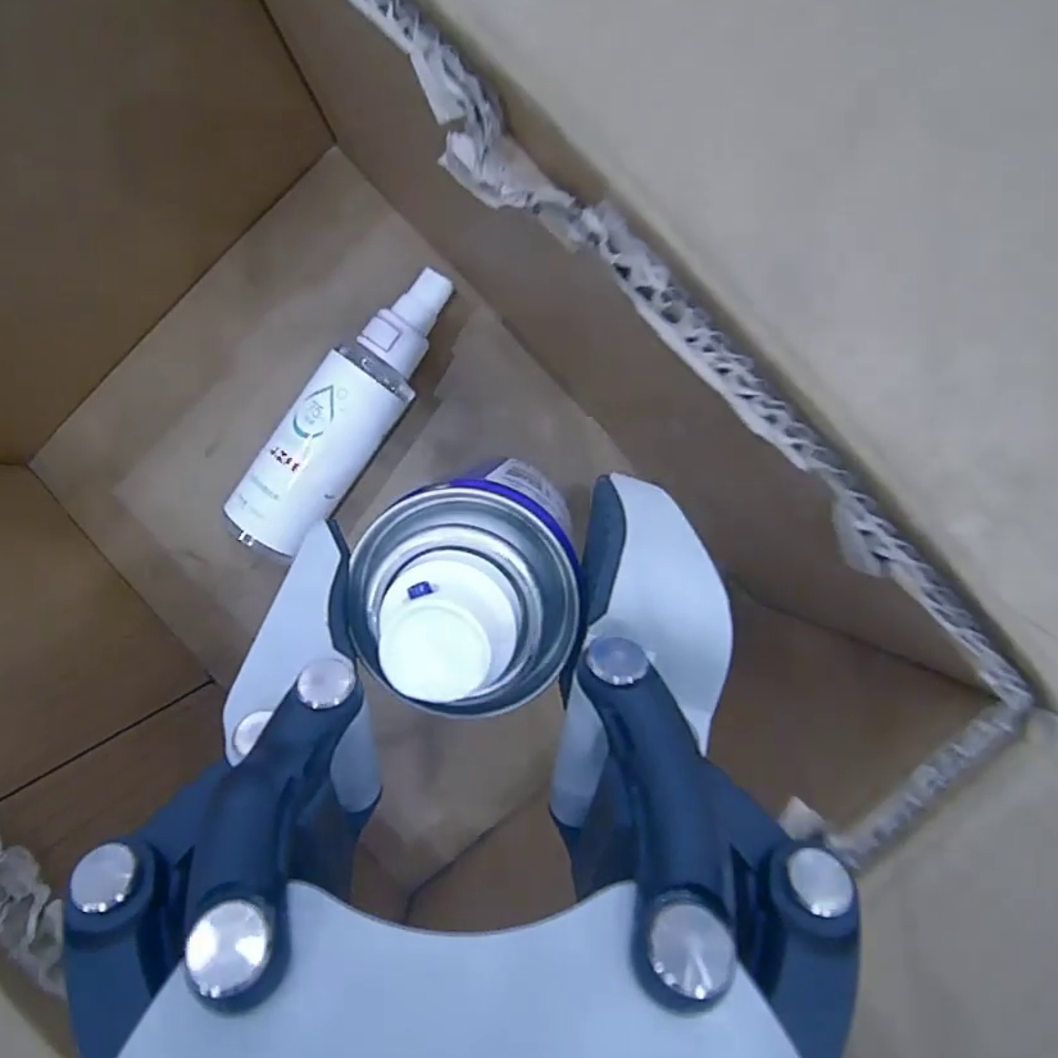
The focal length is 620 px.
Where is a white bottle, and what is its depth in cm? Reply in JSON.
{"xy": [357, 393], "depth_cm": 25.8}
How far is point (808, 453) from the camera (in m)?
0.14
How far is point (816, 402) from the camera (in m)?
0.13
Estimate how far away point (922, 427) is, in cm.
12.7
